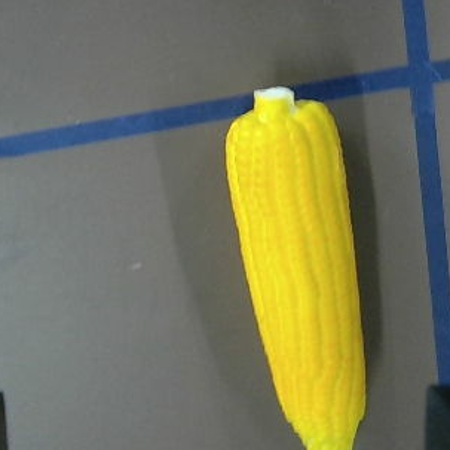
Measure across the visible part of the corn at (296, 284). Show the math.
Physical span ≈ 4.6 cm
Edge pixels: (250, 292), (355, 275)
Span in pixels = sqrt((355 - 250)^2 + (292 - 275)^2) = 106 px
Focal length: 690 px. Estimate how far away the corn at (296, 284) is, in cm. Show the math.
Depth = focal length * physical span / span in pixels = 690 * 4.6 / 106 = 29.9 cm
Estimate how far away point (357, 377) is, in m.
0.307
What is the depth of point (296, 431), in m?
0.322
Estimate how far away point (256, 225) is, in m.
0.291
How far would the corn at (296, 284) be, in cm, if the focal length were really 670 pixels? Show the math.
Depth = focal length * physical span / span in pixels = 670 * 4.6 / 106 = 29.1 cm
